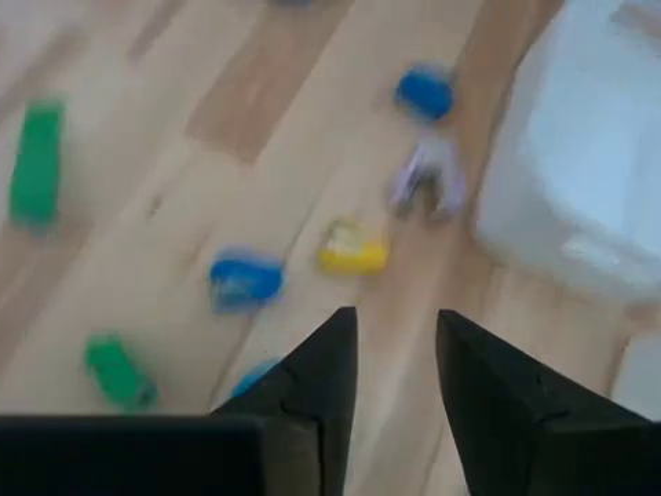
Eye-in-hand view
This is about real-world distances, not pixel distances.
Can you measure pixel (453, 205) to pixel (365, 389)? 0.123 meters
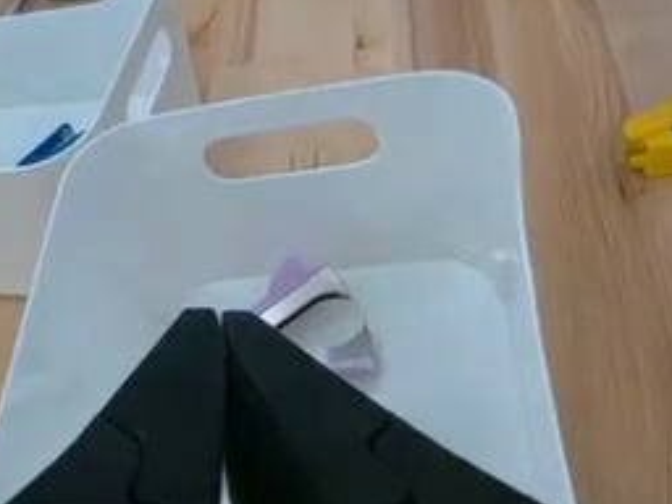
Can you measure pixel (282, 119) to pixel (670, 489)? 0.148 meters
